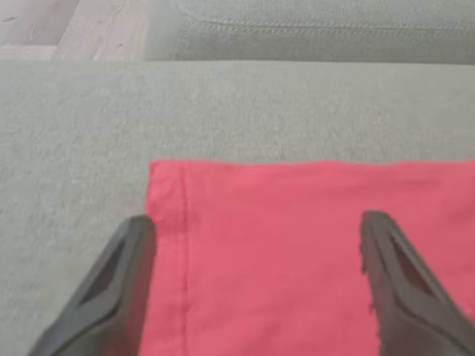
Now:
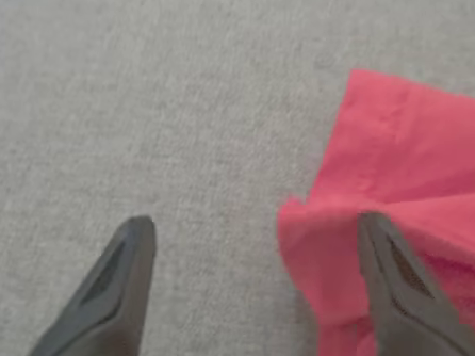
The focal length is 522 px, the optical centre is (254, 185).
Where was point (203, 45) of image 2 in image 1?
[27, 259]
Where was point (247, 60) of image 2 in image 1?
[63, 268]
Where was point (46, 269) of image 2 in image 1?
out of view
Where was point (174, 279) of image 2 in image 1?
out of view
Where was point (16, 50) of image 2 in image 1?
out of view
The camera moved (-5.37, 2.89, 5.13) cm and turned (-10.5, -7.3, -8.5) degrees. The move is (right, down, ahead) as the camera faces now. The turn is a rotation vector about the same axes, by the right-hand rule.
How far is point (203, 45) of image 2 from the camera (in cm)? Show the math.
In image 1: (27, 259)
Lens distortion: small
With the camera's turn undone = (27, 259) rotated by (10.5, 7.3, 8.5) degrees = (102, 134)
Parallax in x = 102 - 203 = -101 px
Pixels from centre = 102 - 254 = -152 px
Depth = (focal length · move right - pixels from centre · move ahead) / parallax = (522 · (-5.37) - (-152) · 5.13) / (-101) = (-2803.14 - (-779.76)) / (-101) = -2023.38 / (-101) = 20.0 cm
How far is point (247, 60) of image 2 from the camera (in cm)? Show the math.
In image 1: (63, 268)
Lens distortion: small
With the camera's turn undone = (63, 268) rotated by (10.5, 7.3, 8.5) degrees = (134, 148)
Parallax in x = 134 - 247 = -113 px
Pixels from centre = 134 - 254 = -120 px
Depth = (focal length · move right - pixels from centre · move ahead) / parallax = (522 · (-5.37) - (-120) · 5.13) / (-113) = (-2803.14 - (-615.6)) / (-113) = -2187.54 / (-113) = 19.4 cm
